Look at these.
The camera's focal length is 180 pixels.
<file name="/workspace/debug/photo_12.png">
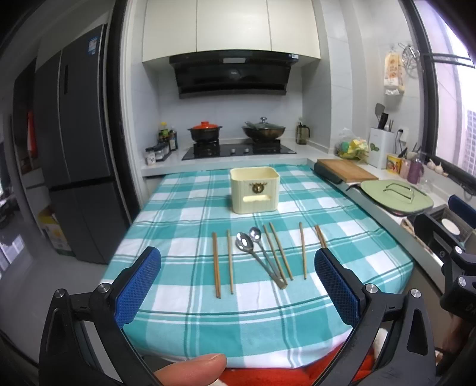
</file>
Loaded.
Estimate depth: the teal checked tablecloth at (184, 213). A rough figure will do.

Its depth is about 65 cm.

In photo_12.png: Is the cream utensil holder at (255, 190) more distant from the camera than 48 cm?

Yes

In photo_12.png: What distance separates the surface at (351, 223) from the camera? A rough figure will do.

The surface at (351, 223) sits about 53 cm away.

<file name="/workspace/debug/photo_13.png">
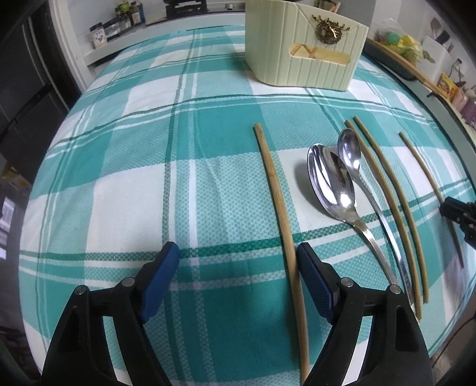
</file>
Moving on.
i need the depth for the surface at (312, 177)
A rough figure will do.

It's 12 cm away.

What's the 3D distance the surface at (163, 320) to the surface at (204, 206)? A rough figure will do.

Best guess: 9 cm.

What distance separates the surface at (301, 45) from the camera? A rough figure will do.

Around 16 cm.

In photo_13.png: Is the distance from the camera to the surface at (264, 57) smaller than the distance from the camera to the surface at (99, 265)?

No

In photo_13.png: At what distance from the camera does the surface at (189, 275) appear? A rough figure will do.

It's 11 cm away.

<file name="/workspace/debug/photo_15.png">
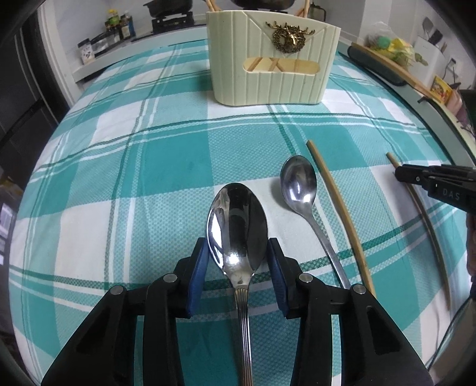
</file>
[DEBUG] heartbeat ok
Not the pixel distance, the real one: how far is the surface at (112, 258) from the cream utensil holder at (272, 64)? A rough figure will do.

Looks like 25 cm.

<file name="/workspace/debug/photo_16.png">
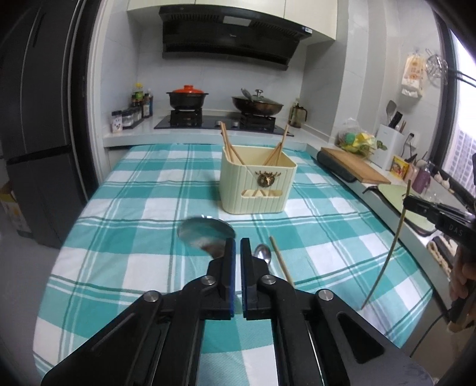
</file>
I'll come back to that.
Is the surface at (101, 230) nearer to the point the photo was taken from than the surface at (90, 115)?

Yes

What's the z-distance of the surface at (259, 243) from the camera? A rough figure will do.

36 cm, roughly.

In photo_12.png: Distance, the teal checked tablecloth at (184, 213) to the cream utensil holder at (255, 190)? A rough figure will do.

Just about 27 cm.

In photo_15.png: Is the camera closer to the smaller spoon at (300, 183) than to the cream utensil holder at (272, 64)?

Yes

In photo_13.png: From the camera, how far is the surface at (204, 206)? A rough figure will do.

About 13 cm.

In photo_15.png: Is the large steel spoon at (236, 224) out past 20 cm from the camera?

No

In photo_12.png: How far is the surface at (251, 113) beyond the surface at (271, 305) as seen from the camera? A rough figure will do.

The surface at (251, 113) is farther by 116 cm.

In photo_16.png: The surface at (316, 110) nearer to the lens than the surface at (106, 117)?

No

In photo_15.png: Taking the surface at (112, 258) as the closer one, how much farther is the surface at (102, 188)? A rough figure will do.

It's 3 cm deeper.

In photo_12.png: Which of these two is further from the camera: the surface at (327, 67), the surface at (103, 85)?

That would be the surface at (327, 67).

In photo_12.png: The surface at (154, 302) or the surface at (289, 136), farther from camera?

The surface at (289, 136).

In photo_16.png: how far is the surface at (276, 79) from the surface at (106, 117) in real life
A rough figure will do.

I'd say 119 cm.

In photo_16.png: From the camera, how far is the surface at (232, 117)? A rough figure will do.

I'd estimate 120 cm.

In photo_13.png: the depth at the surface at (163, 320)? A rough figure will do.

That's 9 cm.

